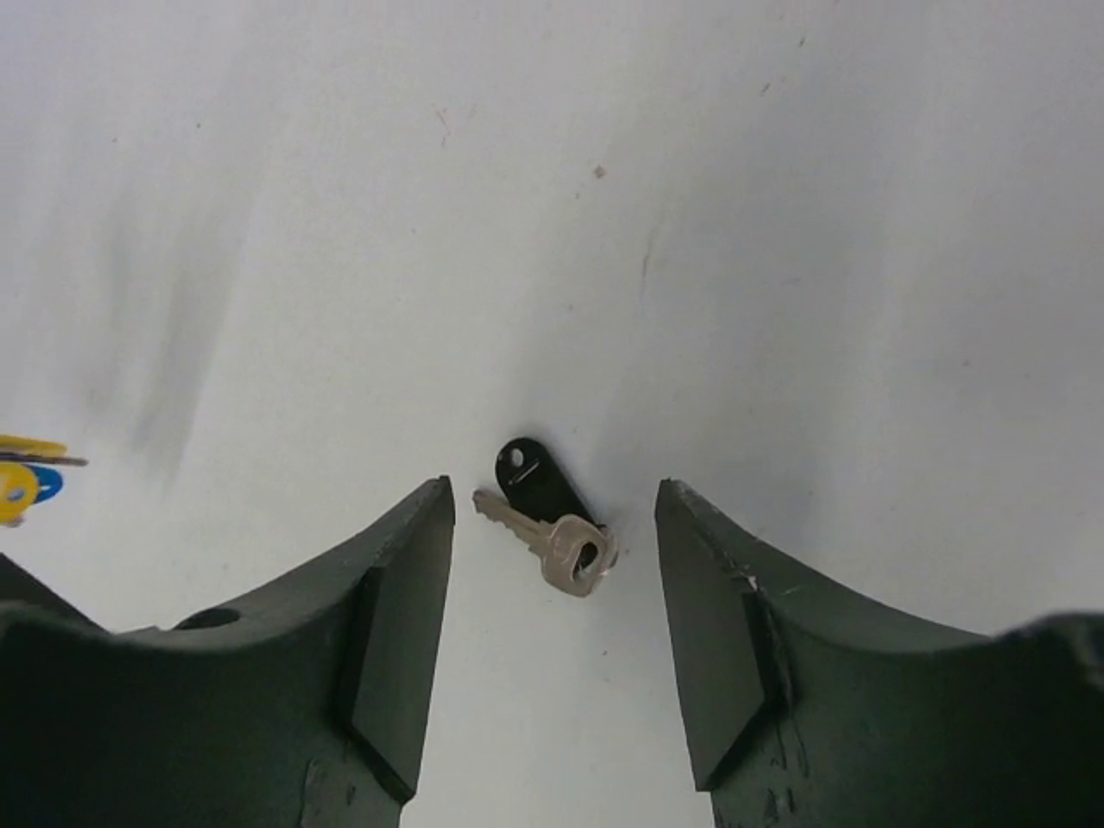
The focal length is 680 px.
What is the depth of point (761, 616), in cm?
7.7
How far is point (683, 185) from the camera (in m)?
0.219
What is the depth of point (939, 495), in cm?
18.4
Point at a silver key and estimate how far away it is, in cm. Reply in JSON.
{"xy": [577, 552], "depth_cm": 21.9}
